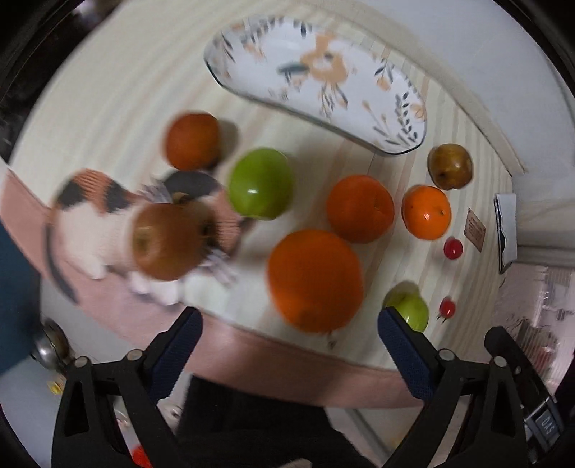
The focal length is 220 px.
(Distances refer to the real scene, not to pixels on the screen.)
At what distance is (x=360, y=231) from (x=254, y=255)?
0.314 feet

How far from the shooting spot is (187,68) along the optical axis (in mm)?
166

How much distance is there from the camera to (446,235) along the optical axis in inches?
9.54

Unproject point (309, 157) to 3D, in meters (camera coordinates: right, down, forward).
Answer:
(0.019, -0.083, 0.198)

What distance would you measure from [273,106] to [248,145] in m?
0.050

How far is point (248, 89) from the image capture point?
17.1 centimetres

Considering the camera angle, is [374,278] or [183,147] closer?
[183,147]

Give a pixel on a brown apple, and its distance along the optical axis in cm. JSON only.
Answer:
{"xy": [165, 243], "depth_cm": 13.1}

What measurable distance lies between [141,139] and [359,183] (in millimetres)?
213

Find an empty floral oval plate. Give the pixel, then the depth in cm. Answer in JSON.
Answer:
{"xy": [323, 83], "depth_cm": 19.0}

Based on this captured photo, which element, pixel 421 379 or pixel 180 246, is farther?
pixel 180 246

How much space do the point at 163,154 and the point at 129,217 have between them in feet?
0.223

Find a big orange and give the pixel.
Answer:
[314,279]

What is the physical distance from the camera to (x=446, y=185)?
21.6cm

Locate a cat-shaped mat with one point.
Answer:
[83, 216]

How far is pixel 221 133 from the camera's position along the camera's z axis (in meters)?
0.181

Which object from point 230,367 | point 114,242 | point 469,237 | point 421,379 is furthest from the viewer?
point 469,237

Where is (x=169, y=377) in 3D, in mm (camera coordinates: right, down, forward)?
(-48, 54, 68)

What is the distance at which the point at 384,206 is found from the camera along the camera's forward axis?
0.583ft

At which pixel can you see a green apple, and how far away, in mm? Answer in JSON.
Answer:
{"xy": [261, 184], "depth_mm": 149}

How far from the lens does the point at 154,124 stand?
0.165 m

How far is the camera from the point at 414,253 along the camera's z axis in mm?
230
